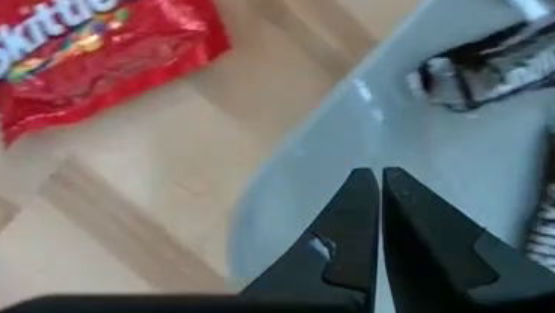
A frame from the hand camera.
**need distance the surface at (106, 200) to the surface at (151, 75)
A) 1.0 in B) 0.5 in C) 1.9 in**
C

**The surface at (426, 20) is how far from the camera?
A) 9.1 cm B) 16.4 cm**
B

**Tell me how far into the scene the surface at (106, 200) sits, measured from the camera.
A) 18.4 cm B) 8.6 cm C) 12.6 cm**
A

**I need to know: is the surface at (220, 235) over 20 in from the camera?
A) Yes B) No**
B

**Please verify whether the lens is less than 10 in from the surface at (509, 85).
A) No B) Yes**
B

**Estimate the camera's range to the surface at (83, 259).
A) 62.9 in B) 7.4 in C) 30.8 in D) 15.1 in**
B

